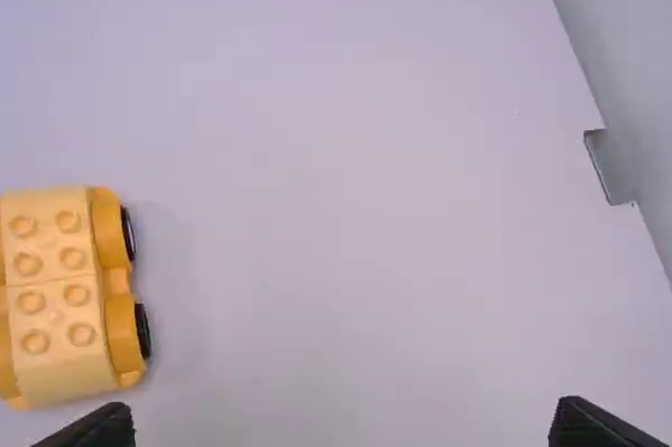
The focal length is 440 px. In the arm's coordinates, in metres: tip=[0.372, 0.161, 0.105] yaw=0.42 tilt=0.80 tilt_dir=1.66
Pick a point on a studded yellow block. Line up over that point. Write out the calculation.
Studded yellow block: pixel (63, 342)
Where the gripper would land: (257, 409)
Error right in the picture ≈ -0.083 m
Error up in the picture ≈ 0.026 m
Picture right, in the arm's axes = (cos(yaw), sin(yaw)) = (cos(0.42), sin(0.42)) = (0.913, 0.408)
Picture up, in the arm's axes = (-sin(yaw), cos(yaw)) = (-0.408, 0.913)
Move = error right × picture right + error up × picture up = -0.083 × (0.913, 0.408) + 0.026 × (-0.408, 0.913) = (-0.086, -0.010) m
Goal = tip + move = (0.372, 0.161) + (-0.086, -0.010) = (0.286, 0.151) m
Distance to move = √((-0.086)² + (-0.010)²) = 0.087 m
Lined up before the move (within 0.02 m)? 0.087 ≥ 0.02, so no
